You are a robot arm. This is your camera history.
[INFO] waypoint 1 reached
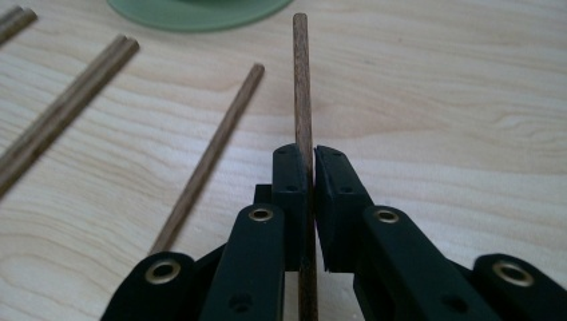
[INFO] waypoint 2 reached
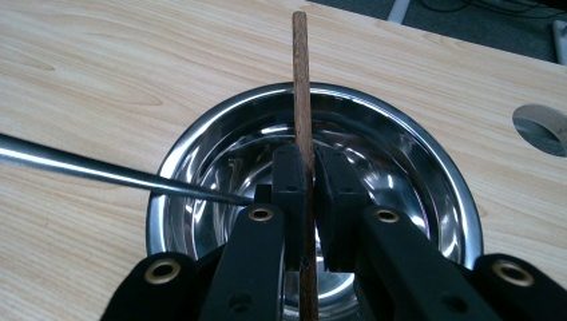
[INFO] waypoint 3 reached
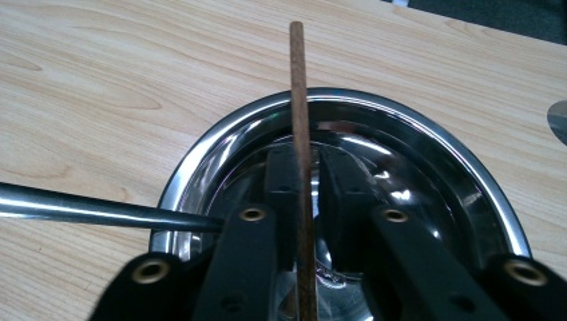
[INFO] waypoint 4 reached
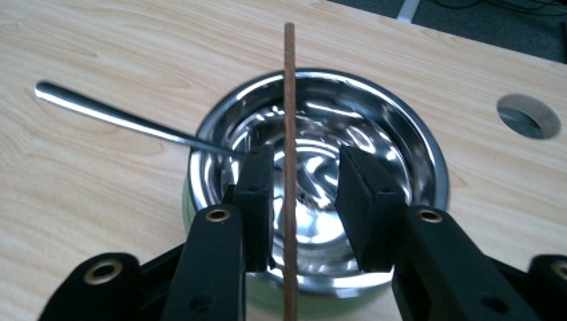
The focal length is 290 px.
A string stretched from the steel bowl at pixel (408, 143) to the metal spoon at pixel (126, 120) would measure 6 inches.
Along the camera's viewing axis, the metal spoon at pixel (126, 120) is 5 inches out.
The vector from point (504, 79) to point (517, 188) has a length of 5 inches.
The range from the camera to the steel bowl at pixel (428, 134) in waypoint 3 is 5 inches.
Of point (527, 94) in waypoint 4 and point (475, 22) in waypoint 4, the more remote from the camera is point (475, 22) in waypoint 4.
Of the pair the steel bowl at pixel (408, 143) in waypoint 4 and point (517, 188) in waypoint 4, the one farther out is point (517, 188) in waypoint 4.
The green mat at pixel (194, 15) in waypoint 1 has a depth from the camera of 8 inches.
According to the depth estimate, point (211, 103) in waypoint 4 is 10 inches from the camera.
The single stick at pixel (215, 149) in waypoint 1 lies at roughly 6 inches from the camera.
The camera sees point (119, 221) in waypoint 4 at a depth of 7 inches.
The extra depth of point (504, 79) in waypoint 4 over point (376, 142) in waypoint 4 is 3 inches.
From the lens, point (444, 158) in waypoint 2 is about 5 inches away.
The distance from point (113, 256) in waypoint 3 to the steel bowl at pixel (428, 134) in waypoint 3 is 7 inches.
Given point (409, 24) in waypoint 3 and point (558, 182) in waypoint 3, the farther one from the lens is point (409, 24) in waypoint 3.
